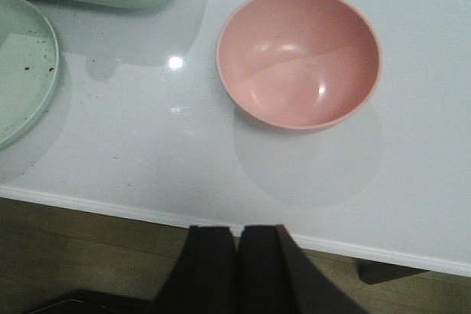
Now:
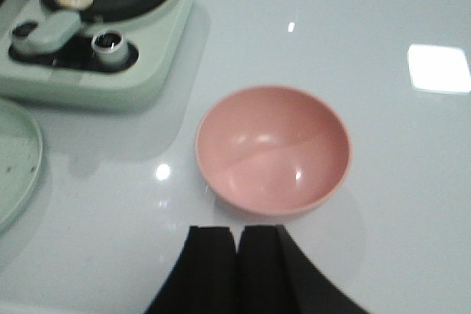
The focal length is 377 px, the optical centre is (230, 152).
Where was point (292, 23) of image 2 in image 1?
out of view
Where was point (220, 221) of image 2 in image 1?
[239, 129]
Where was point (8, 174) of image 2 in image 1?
[26, 74]
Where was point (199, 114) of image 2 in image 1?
[219, 16]
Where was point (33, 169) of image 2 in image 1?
[51, 69]
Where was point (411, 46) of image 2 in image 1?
out of view
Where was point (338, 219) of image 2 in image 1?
[356, 134]
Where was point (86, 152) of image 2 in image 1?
[103, 53]
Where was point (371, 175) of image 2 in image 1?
[395, 90]
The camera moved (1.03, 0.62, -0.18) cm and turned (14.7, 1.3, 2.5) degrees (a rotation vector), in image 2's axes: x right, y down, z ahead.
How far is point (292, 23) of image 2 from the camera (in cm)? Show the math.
Match in image 1: out of view, so can't triangulate
Depth ≈ 51.6 cm
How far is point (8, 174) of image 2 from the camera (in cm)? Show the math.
Match in image 1: (26, 74)
Lens distortion: small
Corrected for the turn = (26, 74) rotated by (-14.7, -1.3, -2.5) degrees = (17, 181)
Parallax in x = 17 − 8 = 9 px, too small to triangulate
Depth ≈ 37.2 cm
